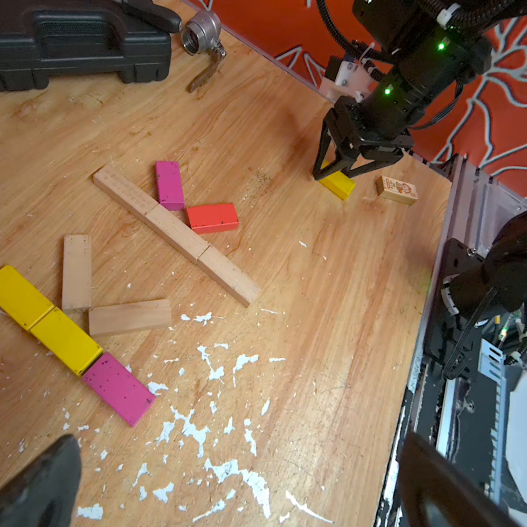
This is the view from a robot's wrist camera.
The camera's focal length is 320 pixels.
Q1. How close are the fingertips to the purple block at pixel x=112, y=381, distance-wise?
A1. 0.220 m.

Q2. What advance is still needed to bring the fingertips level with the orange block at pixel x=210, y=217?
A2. 0.305 m.

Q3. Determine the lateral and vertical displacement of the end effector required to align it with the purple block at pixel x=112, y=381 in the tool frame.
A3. Left 0.112 m, then down 0.121 m.

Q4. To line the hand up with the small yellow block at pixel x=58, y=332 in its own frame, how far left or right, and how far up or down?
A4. Left 0.162 m, then down 0.089 m.

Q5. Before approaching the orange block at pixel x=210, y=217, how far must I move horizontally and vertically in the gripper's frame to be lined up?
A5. Left 0.035 m, then down 0.034 m.

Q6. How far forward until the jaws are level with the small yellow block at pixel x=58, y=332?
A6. 0.169 m.

